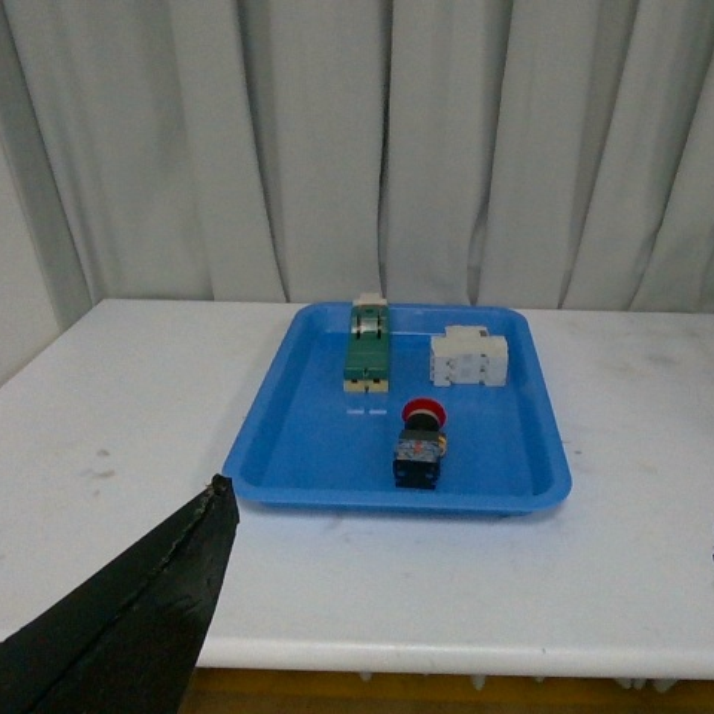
The side-to-side move that centers the gripper on the blue tray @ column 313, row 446 is 0.097 m to the left.
Ignoring sideways offset, the blue tray is ahead of the fingertips along the gripper's axis by 0.344 m.
